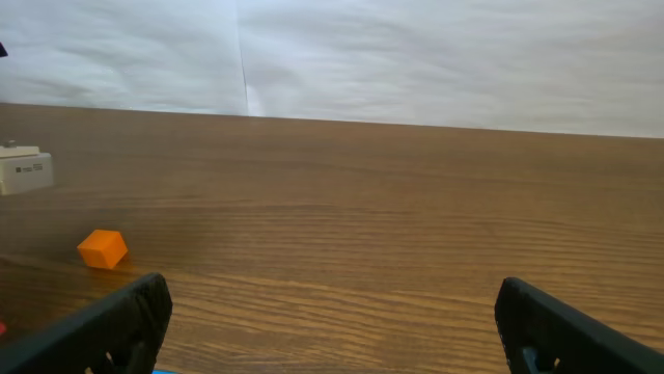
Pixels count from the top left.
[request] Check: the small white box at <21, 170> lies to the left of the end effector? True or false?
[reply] true
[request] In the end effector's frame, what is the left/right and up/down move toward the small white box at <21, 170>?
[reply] The gripper should go 20.9 cm left and 2.1 cm down.
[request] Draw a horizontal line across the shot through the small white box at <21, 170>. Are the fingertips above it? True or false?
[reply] False.
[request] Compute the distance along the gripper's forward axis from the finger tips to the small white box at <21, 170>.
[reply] Close to 12.7 cm.
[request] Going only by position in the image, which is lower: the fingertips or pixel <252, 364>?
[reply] Pixel <252, 364> is lower in the image.
